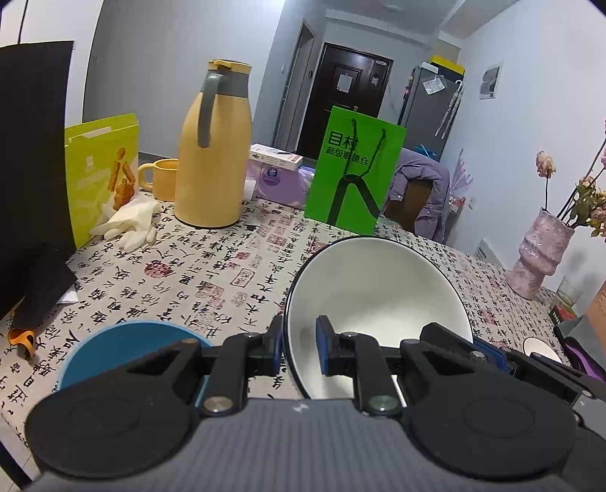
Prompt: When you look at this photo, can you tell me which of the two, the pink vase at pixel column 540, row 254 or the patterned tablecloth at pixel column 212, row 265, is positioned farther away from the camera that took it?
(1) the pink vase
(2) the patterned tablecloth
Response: 1

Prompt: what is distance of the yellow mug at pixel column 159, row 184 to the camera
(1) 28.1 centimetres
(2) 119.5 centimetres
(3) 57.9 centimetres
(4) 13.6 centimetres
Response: 3

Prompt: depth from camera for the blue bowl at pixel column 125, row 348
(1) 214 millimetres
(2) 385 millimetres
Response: 1

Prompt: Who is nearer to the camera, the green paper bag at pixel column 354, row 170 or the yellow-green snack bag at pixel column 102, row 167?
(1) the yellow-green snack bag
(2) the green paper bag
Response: 1

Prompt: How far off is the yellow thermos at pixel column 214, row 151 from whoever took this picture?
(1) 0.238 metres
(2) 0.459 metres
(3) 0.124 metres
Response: 2

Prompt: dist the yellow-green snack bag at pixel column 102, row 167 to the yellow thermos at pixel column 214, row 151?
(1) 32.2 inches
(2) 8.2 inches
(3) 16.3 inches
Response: 2

